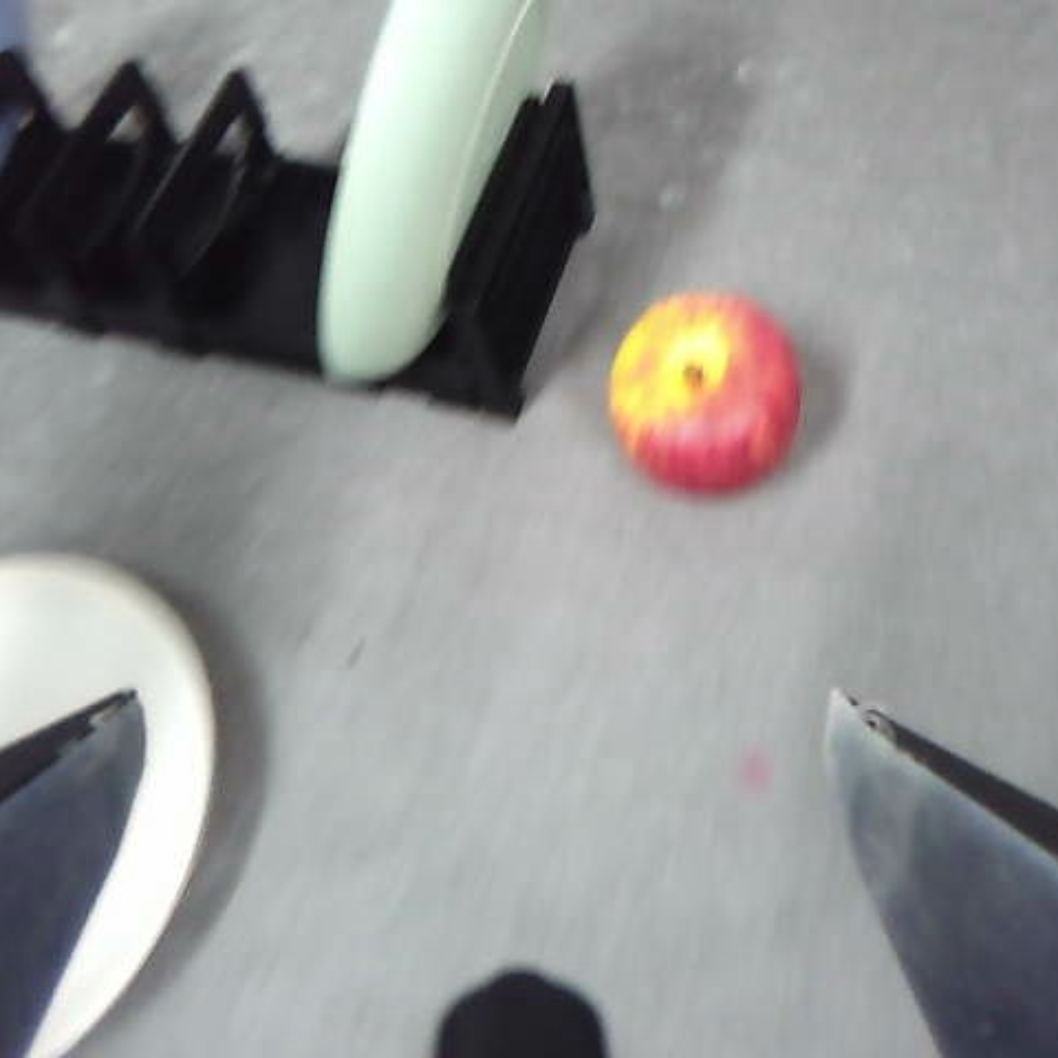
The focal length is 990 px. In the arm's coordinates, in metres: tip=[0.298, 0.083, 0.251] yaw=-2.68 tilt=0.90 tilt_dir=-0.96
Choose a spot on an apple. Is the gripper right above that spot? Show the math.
Apple: pixel (706, 391)
Spot straight below the gripper: (627, 945)
Gap right in the image ≈ 0.042 m
Gap up in the image ≈ 0.171 m
Image right, in the arm's axes = (cos(yaw), sin(yaw)) = (cos(-2.68), sin(-2.68)) = (-0.895, -0.445)
Image up, in the arm's axes = (-sin(yaw), cos(yaw)) = (0.445, -0.895)
Move = gap right × image right + gap up × image up = 0.042 × (-0.895, -0.445) + 0.171 × (0.445, -0.895) = (0.039, -0.172) m
New position = tip + move = (0.298, 0.083) + (0.039, -0.172) = (0.337, -0.089) m
Distance to move = √(0.039² + (-0.172)²) = 0.176 m
Lined up (within 0.02 m)? 0.176 ≥ 0.02, so no
